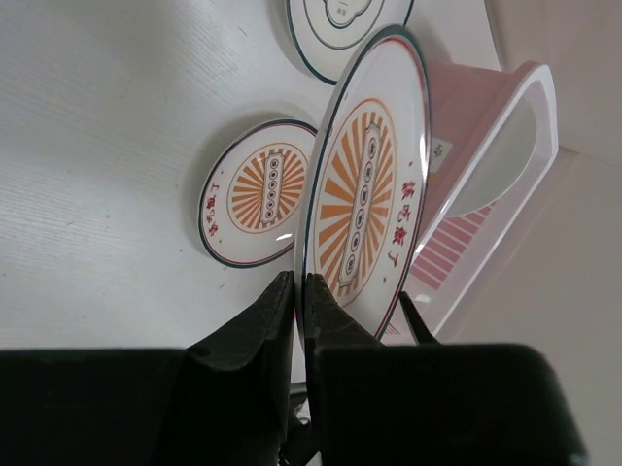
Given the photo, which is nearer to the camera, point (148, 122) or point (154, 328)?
point (148, 122)

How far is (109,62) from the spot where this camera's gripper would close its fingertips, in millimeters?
225

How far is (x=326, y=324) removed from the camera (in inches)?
3.58

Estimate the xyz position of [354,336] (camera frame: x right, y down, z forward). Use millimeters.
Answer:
(9, 22, 84)

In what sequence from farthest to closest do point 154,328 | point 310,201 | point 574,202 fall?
point 574,202, point 154,328, point 310,201

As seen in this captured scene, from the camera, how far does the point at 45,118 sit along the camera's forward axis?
0.836 ft

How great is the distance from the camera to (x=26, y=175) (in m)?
0.27

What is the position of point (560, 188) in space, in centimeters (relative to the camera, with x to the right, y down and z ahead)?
(54.5, -11.0, 83.3)

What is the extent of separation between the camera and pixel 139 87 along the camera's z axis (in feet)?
0.93

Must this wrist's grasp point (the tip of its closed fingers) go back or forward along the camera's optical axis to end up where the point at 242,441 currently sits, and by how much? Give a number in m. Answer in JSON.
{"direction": "back", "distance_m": 0.088}

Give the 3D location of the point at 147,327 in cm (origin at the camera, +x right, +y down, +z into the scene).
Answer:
(-18.2, 9.8, 41.4)

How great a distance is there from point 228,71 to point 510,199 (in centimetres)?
53.3

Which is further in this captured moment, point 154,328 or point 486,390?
point 154,328

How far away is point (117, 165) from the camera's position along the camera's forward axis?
304 millimetres

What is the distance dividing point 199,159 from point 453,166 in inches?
10.63

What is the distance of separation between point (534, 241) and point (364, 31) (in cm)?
65.6

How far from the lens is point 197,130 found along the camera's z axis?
337mm

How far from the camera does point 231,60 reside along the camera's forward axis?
0.33 metres

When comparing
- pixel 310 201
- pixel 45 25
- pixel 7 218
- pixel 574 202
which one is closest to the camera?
pixel 310 201

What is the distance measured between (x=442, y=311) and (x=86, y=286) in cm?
55.8

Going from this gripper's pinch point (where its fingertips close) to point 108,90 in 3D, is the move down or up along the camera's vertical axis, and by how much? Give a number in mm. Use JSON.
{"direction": "up", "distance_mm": 123}

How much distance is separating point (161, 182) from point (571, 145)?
0.85 m

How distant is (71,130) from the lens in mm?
269

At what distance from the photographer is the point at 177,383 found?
0.118 ft

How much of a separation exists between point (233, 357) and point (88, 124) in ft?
0.90

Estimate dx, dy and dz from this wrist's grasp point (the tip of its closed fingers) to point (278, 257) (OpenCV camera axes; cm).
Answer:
(-3.9, 0.8, 33.0)

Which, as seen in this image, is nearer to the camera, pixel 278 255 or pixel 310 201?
pixel 310 201
